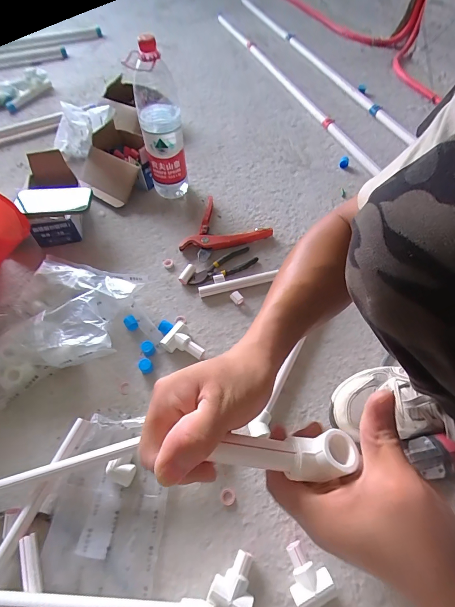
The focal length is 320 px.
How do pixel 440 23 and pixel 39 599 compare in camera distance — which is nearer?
pixel 39 599

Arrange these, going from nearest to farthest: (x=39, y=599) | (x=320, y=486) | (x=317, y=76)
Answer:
(x=320, y=486), (x=39, y=599), (x=317, y=76)

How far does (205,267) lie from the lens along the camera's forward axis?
68.3cm

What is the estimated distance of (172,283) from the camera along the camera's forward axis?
671 mm

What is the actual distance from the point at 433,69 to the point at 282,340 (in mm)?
1384

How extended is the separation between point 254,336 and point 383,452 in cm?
12.7

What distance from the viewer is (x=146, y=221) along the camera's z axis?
0.765 m

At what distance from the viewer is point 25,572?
40.1 centimetres

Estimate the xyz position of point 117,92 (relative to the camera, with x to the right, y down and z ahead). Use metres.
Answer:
(-0.373, -0.718, 1.076)

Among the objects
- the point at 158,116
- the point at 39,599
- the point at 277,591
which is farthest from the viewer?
the point at 158,116

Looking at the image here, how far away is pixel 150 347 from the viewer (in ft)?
1.898

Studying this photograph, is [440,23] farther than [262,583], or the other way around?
[440,23]

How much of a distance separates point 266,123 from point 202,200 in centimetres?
44.8

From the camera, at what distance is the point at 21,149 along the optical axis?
92.3 cm

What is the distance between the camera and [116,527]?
1.472 feet

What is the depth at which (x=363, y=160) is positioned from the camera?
0.877 metres

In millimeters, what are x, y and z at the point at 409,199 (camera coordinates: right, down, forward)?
(98, -56, 170)

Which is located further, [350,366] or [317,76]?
[317,76]

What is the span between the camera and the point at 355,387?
50.5cm

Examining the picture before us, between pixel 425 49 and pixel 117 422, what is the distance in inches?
62.91

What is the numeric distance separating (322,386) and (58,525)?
45.2 centimetres

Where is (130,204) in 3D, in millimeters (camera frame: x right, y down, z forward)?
(-238, -243, 773)

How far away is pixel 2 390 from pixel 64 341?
141mm
